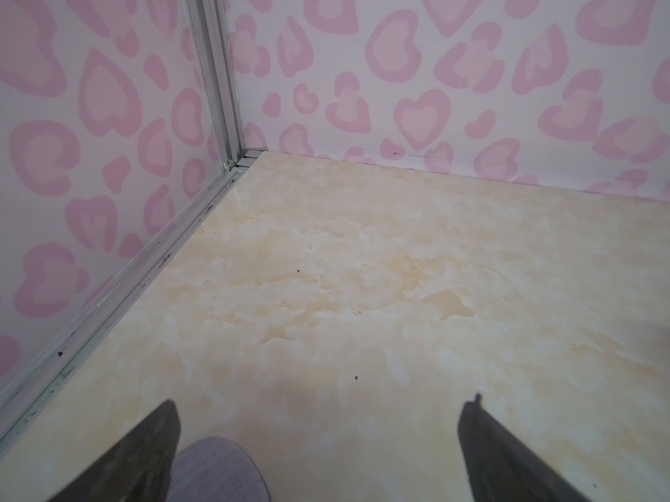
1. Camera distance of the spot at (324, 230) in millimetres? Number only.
319
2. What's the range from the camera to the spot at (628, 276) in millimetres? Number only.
290
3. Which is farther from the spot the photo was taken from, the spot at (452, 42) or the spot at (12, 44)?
spot at (452, 42)
